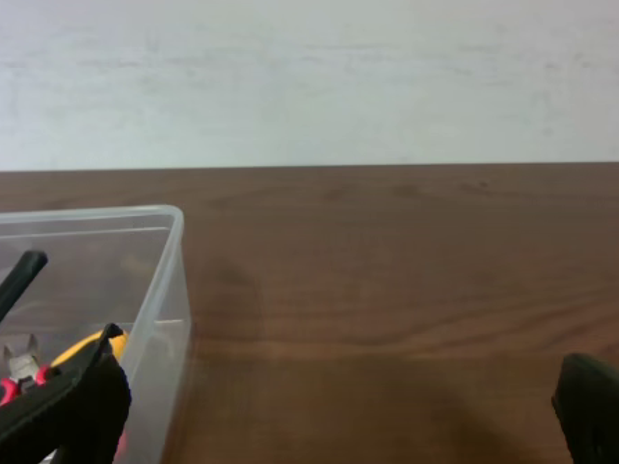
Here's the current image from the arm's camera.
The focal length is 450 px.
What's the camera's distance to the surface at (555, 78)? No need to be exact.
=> 55 centimeters or so.
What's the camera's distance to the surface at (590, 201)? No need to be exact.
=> 50 centimeters or so.
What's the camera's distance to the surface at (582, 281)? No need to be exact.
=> 38 centimeters or so.
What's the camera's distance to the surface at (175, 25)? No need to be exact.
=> 53 centimeters or so.
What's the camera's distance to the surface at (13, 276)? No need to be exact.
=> 32 centimeters or so.
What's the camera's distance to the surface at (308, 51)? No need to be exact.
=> 54 centimeters or so.
